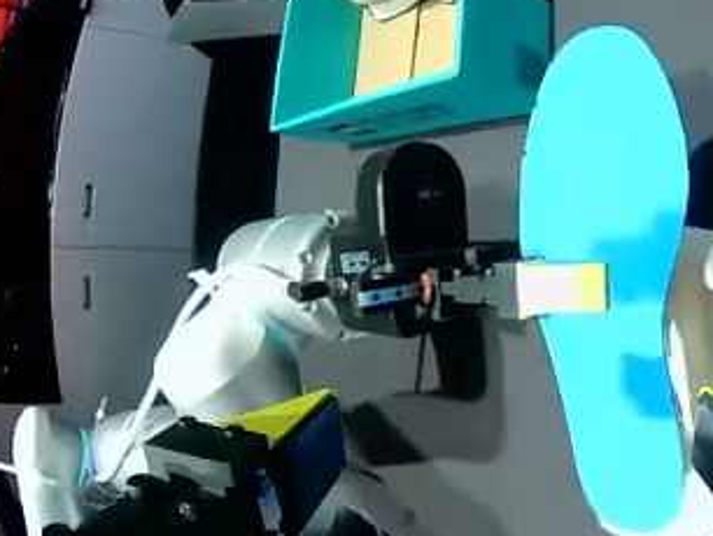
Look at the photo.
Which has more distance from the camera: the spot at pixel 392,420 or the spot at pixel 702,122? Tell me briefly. The spot at pixel 392,420 is the more distant one.
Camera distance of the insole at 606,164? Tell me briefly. Approximately 7.8 inches.
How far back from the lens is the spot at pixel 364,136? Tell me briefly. That's 26.5 inches.
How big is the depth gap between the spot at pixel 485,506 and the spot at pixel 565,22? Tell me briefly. Depth difference is 4.7 inches.
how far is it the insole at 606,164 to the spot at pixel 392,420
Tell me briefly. My estimate is 22.5 inches.
